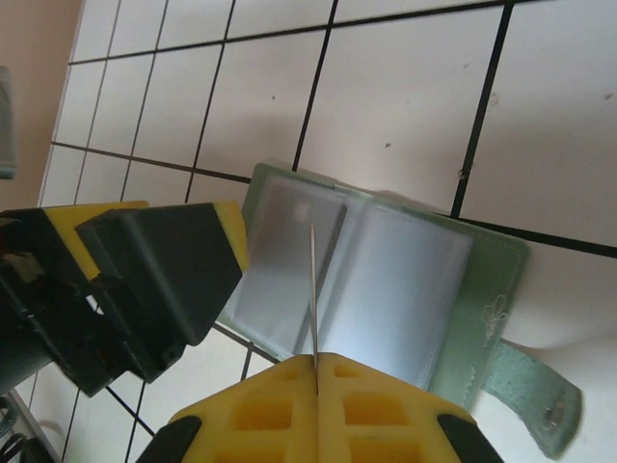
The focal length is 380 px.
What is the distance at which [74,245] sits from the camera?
0.222 meters

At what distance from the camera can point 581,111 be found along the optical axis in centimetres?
14.6

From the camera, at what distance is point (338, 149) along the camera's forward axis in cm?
21.3

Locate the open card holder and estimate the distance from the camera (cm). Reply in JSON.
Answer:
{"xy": [405, 280], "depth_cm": 17.9}

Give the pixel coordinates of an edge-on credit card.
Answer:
(313,285)

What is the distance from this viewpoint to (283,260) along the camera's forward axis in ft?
0.743

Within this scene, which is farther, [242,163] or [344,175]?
[242,163]

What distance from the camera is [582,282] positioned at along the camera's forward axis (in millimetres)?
140

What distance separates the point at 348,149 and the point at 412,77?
0.156ft

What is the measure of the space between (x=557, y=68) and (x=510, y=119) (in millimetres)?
25

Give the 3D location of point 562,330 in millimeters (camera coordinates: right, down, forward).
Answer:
(96, 36, 142)

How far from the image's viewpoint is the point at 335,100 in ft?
0.715

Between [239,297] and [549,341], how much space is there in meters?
0.165

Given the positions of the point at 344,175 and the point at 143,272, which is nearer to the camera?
the point at 143,272

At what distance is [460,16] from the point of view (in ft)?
0.588

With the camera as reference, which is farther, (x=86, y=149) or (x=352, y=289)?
(x=86, y=149)

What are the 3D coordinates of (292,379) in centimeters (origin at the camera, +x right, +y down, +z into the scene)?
(-0.3, 3.0, 7.8)

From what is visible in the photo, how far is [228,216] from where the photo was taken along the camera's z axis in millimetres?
164

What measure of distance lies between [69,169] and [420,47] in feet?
1.349
